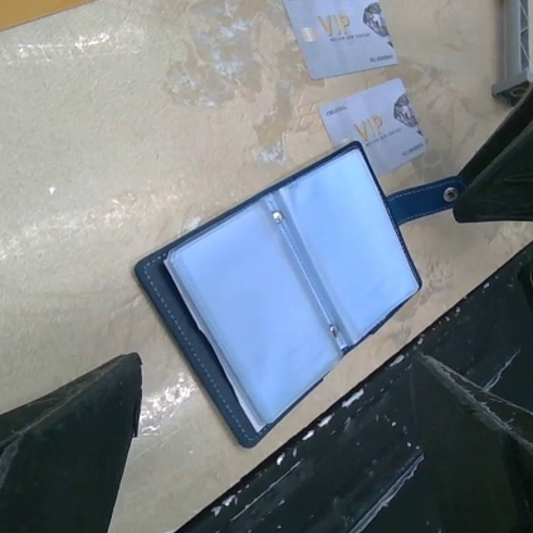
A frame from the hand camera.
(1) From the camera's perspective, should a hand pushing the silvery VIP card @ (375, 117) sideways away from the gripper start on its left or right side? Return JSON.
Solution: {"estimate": "left"}
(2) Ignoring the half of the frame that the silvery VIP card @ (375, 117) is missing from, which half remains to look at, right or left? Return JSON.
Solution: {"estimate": "right"}
